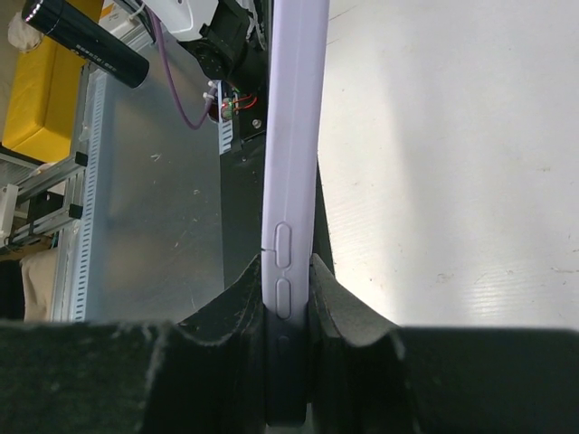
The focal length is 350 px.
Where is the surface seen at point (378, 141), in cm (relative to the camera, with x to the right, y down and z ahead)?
(10.5, -9.3, 42.0)

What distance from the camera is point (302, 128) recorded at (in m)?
0.093

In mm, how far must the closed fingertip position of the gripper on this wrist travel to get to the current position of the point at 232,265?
347

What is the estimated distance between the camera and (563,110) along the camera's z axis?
0.332 m

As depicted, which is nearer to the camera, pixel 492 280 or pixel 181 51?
pixel 492 280

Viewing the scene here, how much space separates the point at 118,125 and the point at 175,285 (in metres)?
0.396

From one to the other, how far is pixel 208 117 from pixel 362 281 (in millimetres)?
377

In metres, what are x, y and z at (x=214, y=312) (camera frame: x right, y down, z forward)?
(-0.018, 0.022, 0.084)

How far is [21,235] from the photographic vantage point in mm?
772

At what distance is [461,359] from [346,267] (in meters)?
0.377

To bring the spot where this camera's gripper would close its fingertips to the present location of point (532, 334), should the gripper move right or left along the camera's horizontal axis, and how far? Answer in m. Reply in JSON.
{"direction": "right", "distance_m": 0.024}

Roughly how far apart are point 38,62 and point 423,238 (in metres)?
2.389

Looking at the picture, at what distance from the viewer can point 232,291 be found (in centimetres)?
9.9

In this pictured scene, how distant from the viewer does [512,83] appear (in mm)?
360

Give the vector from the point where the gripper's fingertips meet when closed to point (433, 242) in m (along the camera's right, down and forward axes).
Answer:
(0.149, 0.006, 0.212)

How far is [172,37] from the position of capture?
69.9cm

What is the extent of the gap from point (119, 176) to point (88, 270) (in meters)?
0.186

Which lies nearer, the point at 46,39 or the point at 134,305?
the point at 134,305

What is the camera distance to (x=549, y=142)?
1.087ft

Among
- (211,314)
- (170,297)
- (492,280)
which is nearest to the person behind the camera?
(211,314)

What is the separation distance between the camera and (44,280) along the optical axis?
82.3cm

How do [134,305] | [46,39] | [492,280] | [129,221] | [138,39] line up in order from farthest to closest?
[46,39]
[138,39]
[129,221]
[134,305]
[492,280]

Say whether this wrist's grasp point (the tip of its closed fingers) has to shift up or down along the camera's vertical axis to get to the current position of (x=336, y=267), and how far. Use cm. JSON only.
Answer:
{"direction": "down", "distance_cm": 3.8}

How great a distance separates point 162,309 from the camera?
1.745ft

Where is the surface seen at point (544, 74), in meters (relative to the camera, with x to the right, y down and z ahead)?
(0.253, -0.145, 0.348)

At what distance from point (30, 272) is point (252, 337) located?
1.029 meters

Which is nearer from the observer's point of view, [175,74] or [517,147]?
[517,147]
